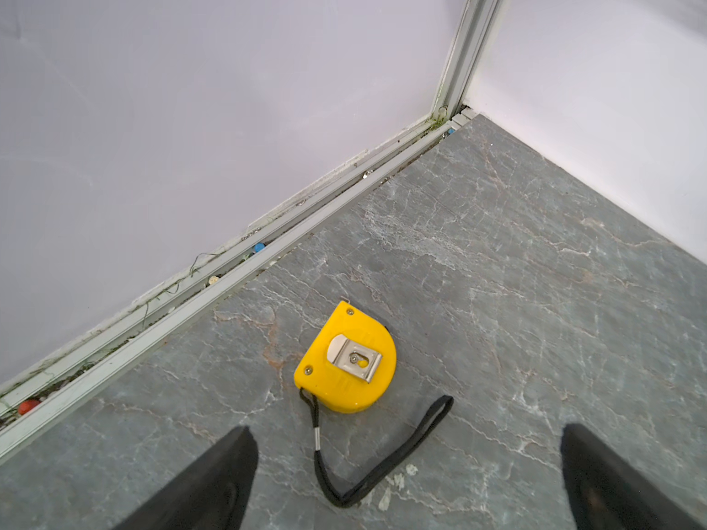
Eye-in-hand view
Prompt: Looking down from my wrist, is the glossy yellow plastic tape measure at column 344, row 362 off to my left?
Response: Yes

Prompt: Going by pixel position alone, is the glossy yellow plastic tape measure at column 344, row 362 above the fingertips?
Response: Yes

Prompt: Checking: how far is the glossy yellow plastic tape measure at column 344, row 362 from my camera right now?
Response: 18.9 cm

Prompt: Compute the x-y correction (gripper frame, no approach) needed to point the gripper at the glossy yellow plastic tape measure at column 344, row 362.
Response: Left by 3.4 cm, then down by 4.5 cm

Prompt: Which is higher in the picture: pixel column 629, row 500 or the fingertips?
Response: The fingertips

